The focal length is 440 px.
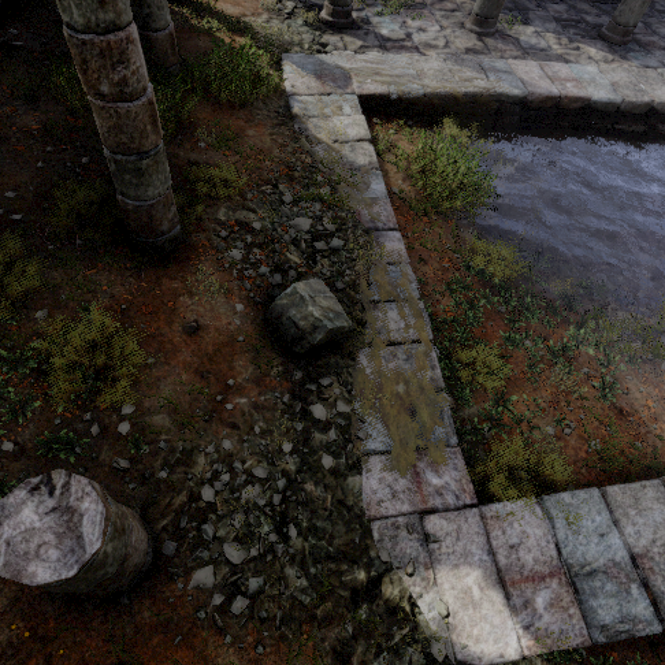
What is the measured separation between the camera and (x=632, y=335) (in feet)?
21.1

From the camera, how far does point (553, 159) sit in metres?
8.66

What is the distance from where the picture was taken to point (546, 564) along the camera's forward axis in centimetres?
419

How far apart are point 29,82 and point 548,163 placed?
8.52 metres

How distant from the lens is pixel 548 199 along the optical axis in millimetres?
8017

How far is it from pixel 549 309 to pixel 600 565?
3.39 m

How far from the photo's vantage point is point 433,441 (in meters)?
4.72

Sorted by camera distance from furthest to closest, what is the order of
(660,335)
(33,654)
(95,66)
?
(660,335), (95,66), (33,654)

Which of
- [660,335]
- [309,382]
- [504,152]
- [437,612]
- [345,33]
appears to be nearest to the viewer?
[437,612]

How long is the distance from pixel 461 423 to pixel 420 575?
1.72 m

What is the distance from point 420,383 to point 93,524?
11.8ft

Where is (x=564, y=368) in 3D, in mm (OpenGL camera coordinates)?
(2975, -475, -5850)

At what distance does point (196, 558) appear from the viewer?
11.5 ft

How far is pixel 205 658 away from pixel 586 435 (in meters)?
4.61

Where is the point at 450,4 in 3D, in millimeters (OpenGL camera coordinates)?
(2899, 8140, -11228)

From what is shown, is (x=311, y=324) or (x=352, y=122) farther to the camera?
(x=352, y=122)

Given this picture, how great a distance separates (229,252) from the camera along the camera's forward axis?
17.5 feet

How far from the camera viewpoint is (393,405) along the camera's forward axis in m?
4.83

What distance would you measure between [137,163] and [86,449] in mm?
2636

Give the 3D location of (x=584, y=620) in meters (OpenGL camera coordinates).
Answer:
(2.24, -2.57, -4.01)

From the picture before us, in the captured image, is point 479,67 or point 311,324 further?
point 479,67

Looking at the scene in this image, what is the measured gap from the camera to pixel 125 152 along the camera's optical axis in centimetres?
390
